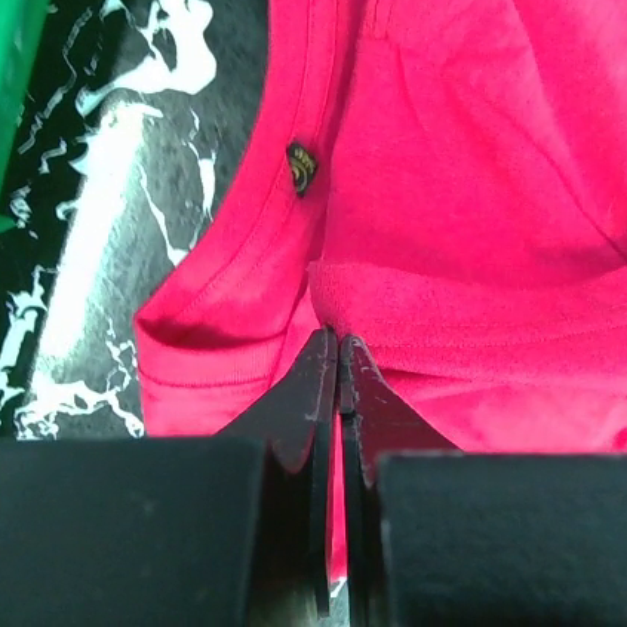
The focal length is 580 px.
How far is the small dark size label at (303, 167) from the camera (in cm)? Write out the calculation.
Actual span ≈ 1.5 cm
Edges: (298, 144), (308, 188)
Apparent span = √((308 - 298)² + (188 - 144)²) = 45 px
Distance = focal length · actual span / apparent span = 580 · 1.5 / 45 = 19.3 cm
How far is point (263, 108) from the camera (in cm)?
19.9
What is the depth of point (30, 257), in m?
0.21
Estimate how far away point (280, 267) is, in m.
0.20
